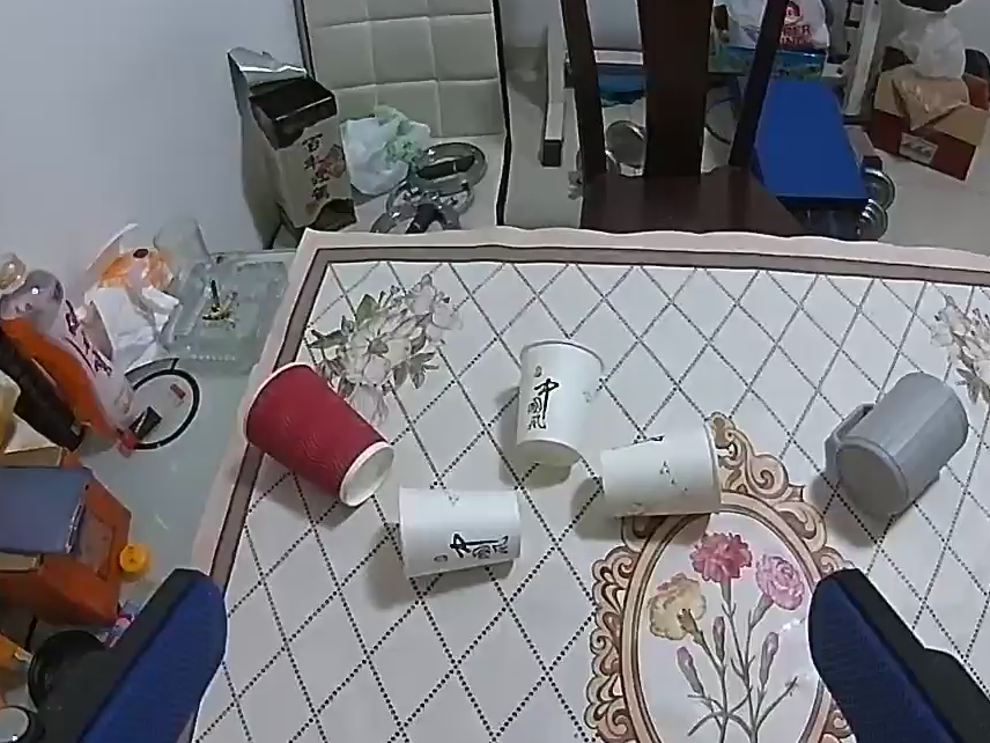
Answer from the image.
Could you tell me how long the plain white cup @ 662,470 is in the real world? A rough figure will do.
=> Roughly 4 inches.
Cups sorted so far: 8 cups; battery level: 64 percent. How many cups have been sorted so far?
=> 8 cups
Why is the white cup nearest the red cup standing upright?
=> It isn't; it's lying on its side.
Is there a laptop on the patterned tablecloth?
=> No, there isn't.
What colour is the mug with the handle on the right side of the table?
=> Grey
